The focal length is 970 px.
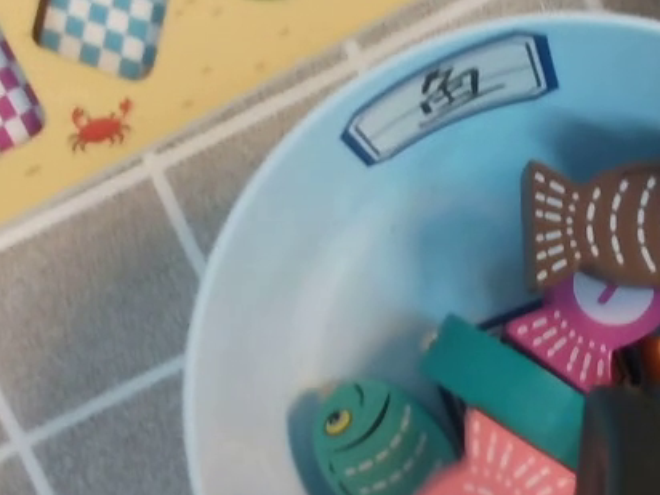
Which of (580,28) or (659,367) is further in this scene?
(659,367)

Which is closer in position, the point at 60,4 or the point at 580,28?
the point at 580,28

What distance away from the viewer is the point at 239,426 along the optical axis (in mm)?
163

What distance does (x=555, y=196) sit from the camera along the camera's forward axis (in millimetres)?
170

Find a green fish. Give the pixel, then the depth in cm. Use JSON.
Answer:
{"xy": [369, 447], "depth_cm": 17.8}

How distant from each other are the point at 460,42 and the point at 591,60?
24 mm

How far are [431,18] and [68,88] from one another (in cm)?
7.6

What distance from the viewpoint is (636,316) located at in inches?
6.98

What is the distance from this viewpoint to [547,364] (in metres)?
0.178

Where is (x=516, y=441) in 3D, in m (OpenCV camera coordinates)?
(0.032, 0.033, 0.165)

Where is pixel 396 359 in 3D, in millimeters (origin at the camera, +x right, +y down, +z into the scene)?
(13, 22, 194)

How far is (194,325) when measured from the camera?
0.152m

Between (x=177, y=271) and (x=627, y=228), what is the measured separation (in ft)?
0.295

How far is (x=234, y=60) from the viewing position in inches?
7.93

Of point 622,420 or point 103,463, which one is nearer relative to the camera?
point 622,420

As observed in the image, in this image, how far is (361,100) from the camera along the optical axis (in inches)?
6.23

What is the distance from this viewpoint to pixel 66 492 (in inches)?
7.81

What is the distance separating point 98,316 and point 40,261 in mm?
16

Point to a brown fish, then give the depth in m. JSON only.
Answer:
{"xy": [641, 223], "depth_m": 0.168}
